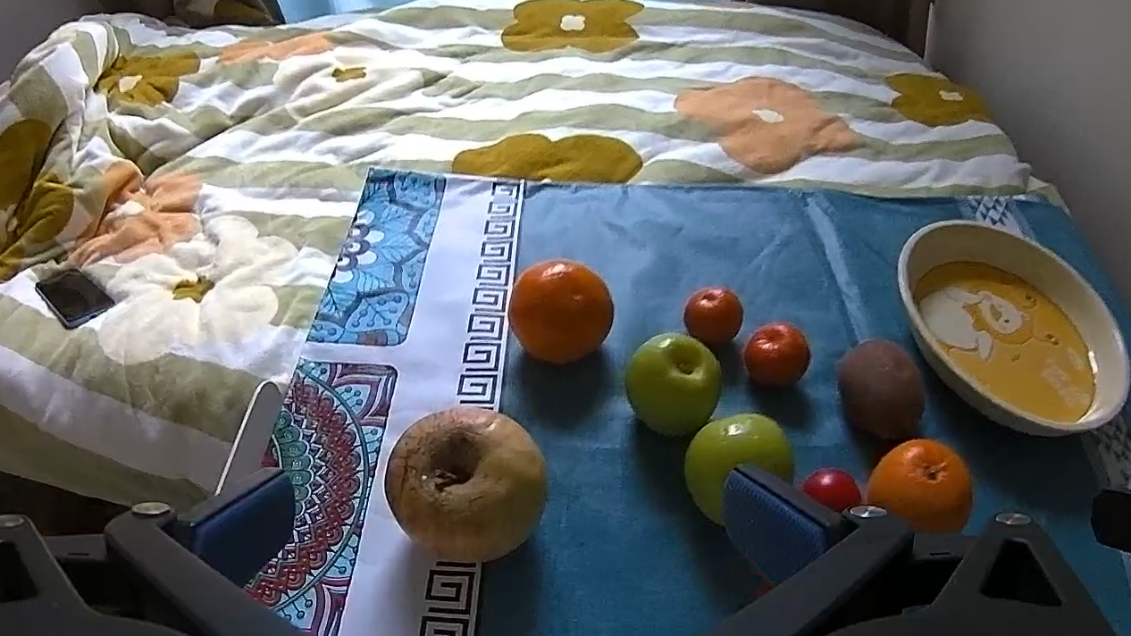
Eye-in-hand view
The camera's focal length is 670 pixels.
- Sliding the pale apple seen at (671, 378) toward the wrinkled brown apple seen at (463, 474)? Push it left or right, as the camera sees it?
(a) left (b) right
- a
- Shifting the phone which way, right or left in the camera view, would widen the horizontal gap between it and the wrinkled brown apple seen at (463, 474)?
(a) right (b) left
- b
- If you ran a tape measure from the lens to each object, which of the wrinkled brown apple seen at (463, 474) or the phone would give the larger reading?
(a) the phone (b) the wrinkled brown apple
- a
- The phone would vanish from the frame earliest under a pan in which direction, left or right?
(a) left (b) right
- b
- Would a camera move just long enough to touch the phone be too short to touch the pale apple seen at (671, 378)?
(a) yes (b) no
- b
